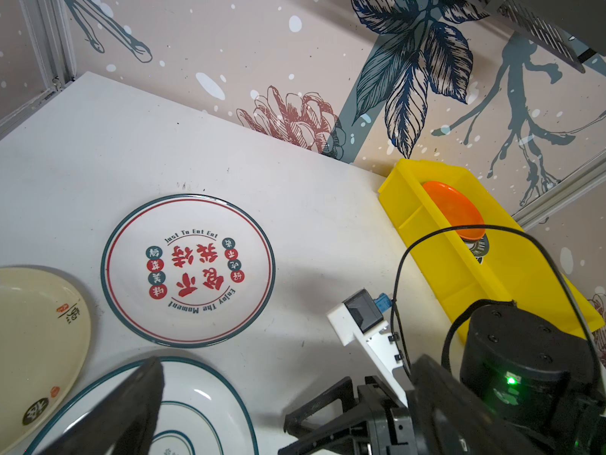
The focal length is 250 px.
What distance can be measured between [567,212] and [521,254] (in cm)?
32.4

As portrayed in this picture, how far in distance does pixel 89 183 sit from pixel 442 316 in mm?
581

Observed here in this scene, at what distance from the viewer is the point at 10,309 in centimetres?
22.0

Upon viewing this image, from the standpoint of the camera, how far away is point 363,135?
0.615 meters

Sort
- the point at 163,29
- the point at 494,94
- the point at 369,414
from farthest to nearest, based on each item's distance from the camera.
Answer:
the point at 494,94, the point at 163,29, the point at 369,414

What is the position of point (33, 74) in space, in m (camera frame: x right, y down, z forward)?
(-0.477, -0.253, 0.413)

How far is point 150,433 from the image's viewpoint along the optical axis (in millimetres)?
84

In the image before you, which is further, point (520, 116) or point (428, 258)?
point (520, 116)

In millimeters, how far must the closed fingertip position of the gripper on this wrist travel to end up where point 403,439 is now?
151

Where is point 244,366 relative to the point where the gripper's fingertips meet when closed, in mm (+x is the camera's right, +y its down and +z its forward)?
(-58, 95, 189)

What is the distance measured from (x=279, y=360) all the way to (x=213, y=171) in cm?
30.3

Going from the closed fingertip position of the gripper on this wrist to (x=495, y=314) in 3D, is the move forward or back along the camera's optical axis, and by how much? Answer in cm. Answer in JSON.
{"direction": "forward", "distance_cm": 11.5}

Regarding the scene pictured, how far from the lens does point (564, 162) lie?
692 mm

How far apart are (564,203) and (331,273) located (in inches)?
29.34

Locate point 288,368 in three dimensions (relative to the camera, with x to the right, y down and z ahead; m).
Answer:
(-0.017, 0.154, 0.301)

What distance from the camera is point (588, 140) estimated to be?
0.648 meters

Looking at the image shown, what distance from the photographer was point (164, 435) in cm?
21.9

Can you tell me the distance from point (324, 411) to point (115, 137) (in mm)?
476

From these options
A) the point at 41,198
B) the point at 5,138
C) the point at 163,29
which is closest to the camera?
the point at 41,198

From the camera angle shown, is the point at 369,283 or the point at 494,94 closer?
the point at 369,283

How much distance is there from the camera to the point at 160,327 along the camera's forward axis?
26.2 cm

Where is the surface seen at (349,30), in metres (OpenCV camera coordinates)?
(0.084, -0.336, 0.466)

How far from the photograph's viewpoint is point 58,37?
0.417 metres

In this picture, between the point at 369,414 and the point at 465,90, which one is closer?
the point at 369,414

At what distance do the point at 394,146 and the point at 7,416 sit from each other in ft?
2.362

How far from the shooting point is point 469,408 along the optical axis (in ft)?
0.236

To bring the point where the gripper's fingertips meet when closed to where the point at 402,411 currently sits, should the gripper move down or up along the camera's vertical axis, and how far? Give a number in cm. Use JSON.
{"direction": "down", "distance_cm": 7.9}
